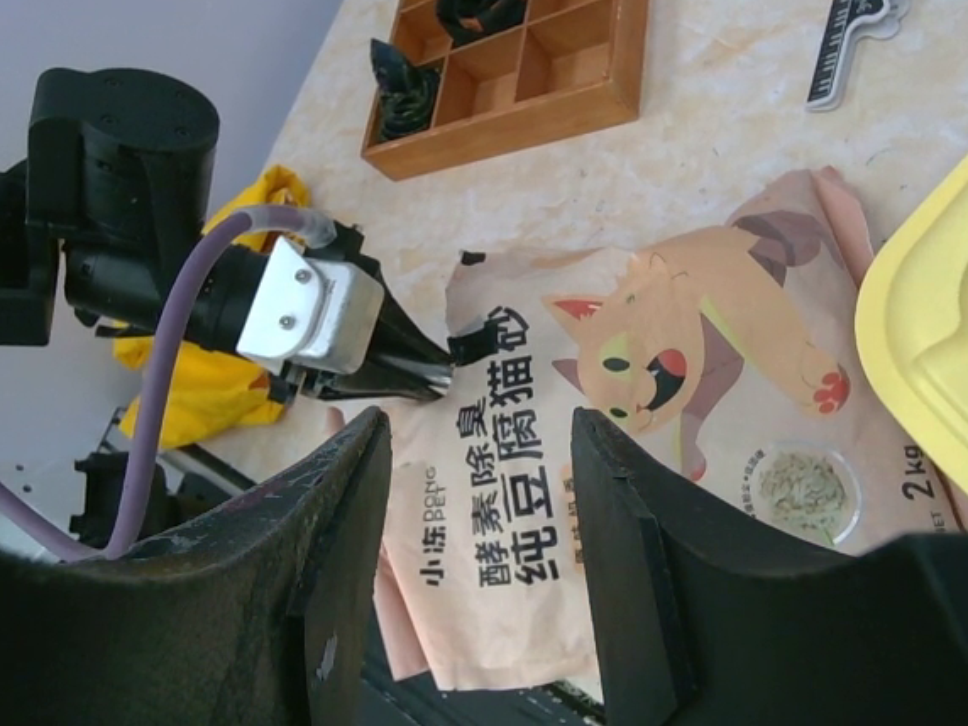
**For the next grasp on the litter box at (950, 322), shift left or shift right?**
right

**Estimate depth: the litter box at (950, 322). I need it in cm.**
25.7 centimeters

